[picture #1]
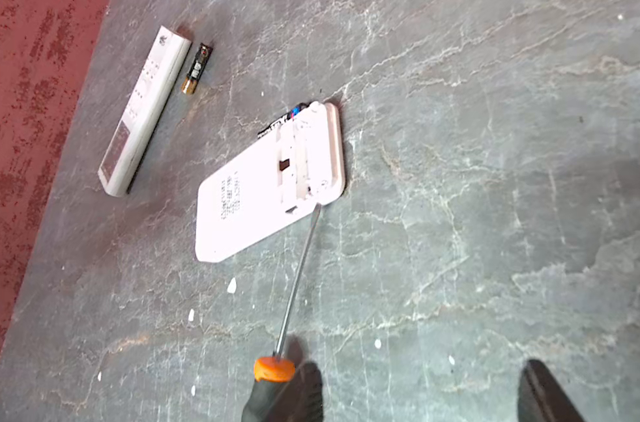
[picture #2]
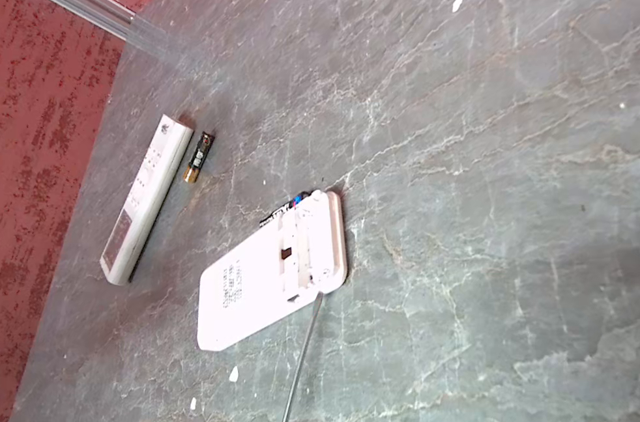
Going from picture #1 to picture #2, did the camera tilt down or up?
Up.
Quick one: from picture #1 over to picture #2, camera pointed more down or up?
Up.
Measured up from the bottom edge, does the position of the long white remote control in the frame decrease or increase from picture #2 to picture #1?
Increase.
